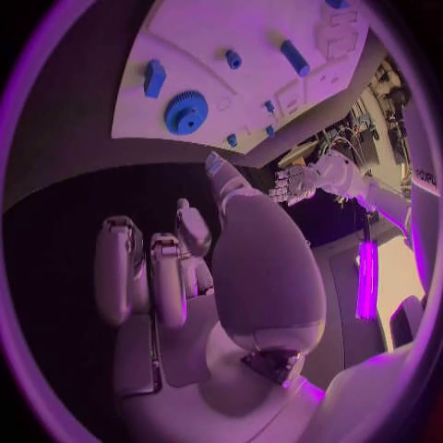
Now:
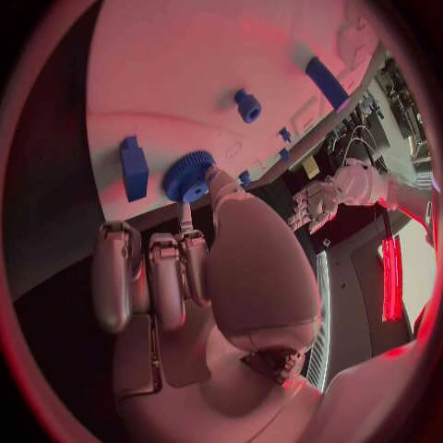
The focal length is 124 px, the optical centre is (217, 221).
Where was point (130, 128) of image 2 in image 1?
[158, 54]
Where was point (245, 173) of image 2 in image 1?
[233, 136]
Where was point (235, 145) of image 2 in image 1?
[225, 99]
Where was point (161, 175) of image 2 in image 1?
[166, 102]
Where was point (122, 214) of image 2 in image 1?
[125, 132]
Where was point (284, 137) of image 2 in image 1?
[269, 111]
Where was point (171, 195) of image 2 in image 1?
[169, 121]
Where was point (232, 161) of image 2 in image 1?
[222, 115]
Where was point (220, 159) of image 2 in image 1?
[212, 107]
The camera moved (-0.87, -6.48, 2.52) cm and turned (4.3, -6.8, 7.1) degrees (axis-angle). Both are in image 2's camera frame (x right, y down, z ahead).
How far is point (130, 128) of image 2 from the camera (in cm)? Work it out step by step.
In image 1: (158, 54)
Lens distortion: too large to triangulate
Depth by eye ≈ 5.4 cm
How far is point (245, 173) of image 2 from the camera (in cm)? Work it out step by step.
In image 1: (233, 136)
Lens distortion: too large to triangulate
Depth by eye ≈ 23.7 cm
